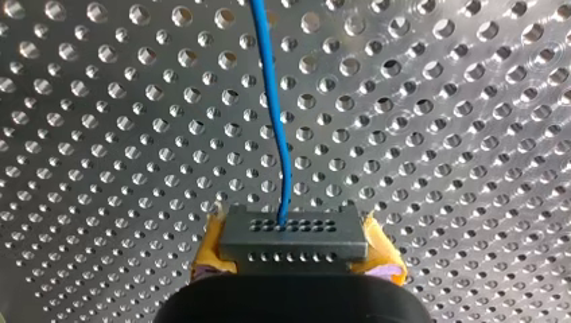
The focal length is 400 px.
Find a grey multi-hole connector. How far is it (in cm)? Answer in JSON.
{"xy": [319, 241], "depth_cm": 11.3}
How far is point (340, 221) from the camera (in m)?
0.123
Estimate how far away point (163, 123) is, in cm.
23.0
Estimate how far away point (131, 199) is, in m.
0.263
